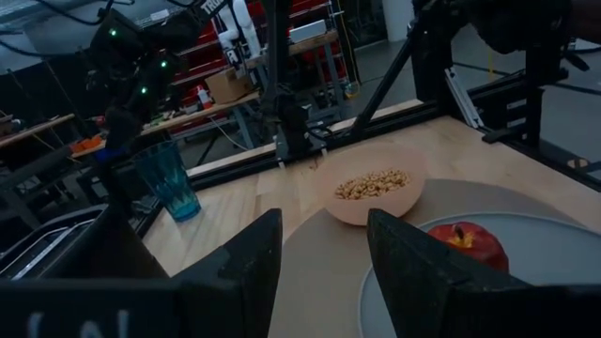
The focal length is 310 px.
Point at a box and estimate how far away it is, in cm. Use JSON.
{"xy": [228, 87], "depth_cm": 261.4}
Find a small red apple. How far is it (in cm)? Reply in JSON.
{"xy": [464, 235], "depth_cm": 26.4}
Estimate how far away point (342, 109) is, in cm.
333.3
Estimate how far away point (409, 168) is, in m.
0.484
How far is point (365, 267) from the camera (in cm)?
38.0
